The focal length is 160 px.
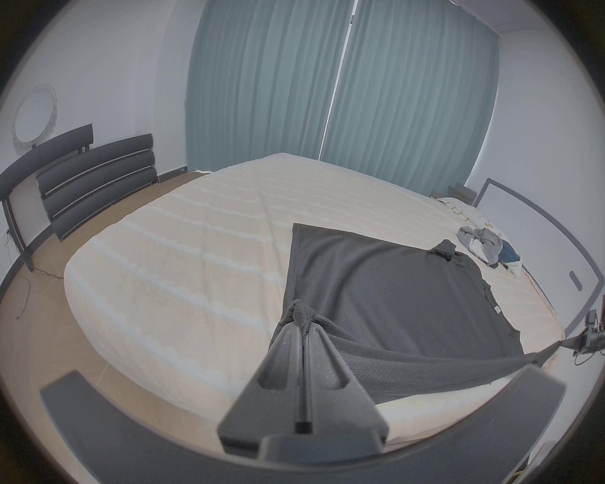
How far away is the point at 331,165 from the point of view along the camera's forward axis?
3.821 ft

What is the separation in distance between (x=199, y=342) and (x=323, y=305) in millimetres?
159

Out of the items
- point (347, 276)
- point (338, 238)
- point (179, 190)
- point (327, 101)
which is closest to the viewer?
point (347, 276)

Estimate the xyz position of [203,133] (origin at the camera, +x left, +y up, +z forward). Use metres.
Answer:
(1.154, 1.280, 1.519)

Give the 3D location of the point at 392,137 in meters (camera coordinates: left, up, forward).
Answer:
(-0.854, 0.988, 1.253)

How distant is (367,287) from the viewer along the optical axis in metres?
0.256

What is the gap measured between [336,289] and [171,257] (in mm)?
266

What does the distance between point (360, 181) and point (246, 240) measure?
871 millimetres

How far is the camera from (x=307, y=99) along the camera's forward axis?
1.206m

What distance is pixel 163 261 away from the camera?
212 mm

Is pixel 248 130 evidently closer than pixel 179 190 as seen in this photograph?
No

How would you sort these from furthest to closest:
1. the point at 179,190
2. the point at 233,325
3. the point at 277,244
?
the point at 179,190 > the point at 277,244 > the point at 233,325

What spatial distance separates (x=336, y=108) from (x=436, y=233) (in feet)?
4.485

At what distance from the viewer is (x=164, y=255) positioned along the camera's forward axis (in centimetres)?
22.0

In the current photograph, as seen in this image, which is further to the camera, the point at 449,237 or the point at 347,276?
the point at 449,237

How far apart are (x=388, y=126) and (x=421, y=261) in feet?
4.891

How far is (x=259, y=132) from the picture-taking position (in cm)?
145.7

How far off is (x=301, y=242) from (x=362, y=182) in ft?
2.647

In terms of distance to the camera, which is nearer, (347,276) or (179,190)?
(347,276)

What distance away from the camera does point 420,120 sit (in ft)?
3.586

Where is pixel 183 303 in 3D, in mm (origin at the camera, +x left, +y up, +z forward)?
(150, -78, 172)

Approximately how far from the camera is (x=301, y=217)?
15.93 inches

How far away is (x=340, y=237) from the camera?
0.350m
